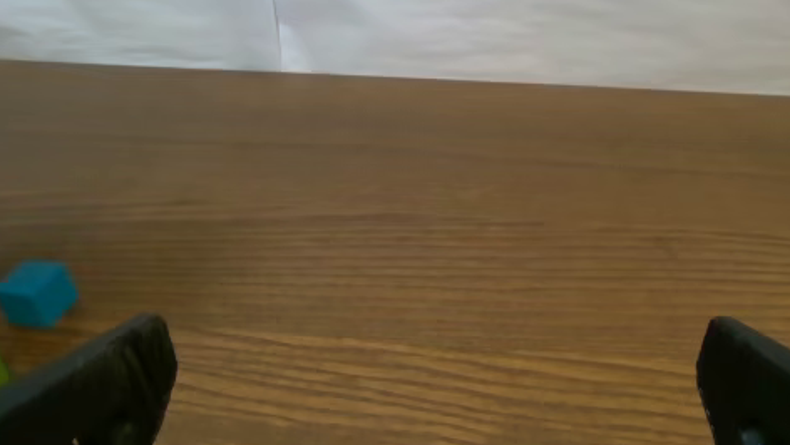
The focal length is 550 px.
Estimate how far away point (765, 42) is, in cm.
57.8
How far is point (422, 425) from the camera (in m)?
0.269
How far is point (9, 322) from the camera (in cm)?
31.9
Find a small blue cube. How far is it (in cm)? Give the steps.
Location: (37, 295)
Edge pixels: (20, 264), (54, 324)
Size in the image = sqrt((54 - 20)^2 + (324 - 264)^2) = 69 px
Actual size ≈ 4.1 cm
Distance = focal length * actual size / size in the image = 550 * 4.1 / 69 = 32.7 cm
